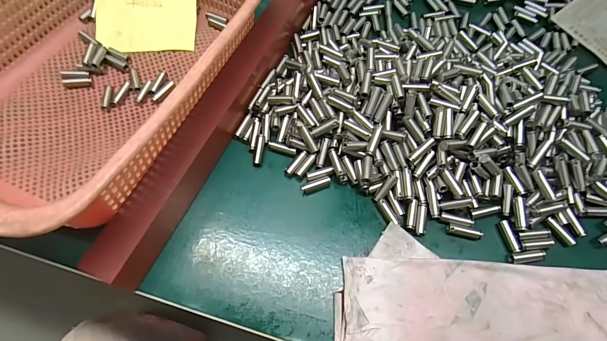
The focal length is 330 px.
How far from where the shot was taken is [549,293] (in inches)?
9.31

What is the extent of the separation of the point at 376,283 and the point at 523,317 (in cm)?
10.2

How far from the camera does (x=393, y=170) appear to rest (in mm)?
268

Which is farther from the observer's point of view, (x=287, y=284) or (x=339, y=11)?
(x=339, y=11)

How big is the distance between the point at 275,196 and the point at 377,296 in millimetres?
107

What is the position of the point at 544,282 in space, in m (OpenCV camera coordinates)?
(0.173, 0.081, 0.239)

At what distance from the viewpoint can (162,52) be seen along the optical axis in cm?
32.9

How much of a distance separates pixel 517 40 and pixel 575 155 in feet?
0.50

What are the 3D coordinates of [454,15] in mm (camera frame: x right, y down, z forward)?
(163, -167, 360)

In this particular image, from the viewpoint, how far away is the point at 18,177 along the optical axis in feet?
0.85

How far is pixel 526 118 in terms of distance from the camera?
267 millimetres

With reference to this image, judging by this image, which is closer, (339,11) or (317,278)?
(317,278)

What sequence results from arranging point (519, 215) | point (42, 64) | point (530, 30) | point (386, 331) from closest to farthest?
point (386, 331), point (519, 215), point (42, 64), point (530, 30)

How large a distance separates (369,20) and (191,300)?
0.32m

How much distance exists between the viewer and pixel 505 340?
22.3 cm

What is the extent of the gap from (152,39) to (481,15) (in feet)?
1.13

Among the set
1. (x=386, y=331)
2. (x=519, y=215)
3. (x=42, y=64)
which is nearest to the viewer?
(x=386, y=331)

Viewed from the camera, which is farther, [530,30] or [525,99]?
[530,30]

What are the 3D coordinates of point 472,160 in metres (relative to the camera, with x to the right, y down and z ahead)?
(0.132, -0.008, 0.260)

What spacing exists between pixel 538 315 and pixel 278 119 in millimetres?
241

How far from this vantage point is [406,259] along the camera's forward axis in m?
0.25

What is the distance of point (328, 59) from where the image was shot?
0.31 m

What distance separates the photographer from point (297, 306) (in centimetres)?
23.4
